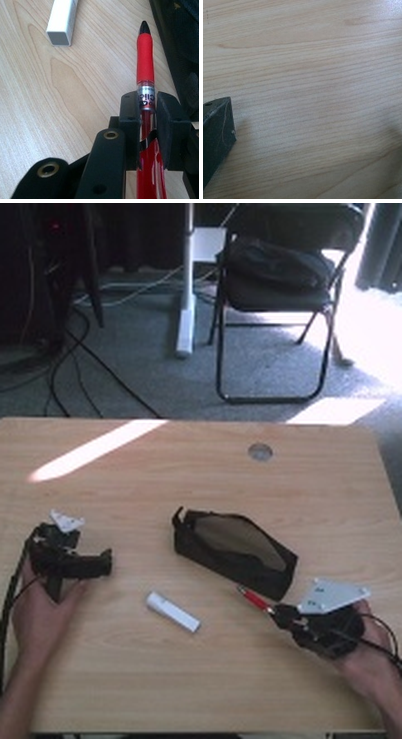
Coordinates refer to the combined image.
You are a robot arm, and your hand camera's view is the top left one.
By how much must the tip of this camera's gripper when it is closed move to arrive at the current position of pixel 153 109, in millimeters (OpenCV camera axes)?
(6, 0, -2)

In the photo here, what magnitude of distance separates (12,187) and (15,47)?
0.13m

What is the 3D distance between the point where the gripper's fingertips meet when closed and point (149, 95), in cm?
1.0

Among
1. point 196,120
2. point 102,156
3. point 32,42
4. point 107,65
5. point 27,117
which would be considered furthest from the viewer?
point 32,42

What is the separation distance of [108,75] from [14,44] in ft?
0.34

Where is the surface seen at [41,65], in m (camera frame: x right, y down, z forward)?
(-0.054, -0.032, 0.182)

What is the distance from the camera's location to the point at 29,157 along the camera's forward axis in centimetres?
13.9

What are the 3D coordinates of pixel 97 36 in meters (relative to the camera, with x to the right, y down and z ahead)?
(-0.001, -0.068, 0.196)

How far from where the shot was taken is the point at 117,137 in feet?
0.23

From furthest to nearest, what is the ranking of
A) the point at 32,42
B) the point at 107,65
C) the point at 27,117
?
the point at 32,42
the point at 107,65
the point at 27,117

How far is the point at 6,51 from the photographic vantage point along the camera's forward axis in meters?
0.20

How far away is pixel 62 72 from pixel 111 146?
0.12m

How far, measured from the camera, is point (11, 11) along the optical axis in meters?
0.23

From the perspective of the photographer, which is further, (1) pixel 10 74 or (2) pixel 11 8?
(2) pixel 11 8

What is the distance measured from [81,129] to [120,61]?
0.251 feet

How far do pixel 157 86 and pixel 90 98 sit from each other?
60 mm

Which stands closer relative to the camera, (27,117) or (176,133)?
(176,133)

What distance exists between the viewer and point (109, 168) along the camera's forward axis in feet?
0.18

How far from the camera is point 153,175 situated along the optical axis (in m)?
0.09

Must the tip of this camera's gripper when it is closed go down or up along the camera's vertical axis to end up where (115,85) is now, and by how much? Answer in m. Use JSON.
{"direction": "up", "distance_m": 0.020}

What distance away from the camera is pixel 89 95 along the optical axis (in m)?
0.16

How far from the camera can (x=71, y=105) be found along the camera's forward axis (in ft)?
0.52

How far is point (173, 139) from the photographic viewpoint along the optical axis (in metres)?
0.07

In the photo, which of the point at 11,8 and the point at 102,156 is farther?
the point at 11,8

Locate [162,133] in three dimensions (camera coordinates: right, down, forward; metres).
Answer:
(0.031, 0.016, 0.084)

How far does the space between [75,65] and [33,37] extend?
0.06 metres

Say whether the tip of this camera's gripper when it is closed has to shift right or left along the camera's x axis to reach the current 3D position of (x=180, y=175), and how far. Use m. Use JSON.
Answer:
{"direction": "right", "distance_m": 0.027}
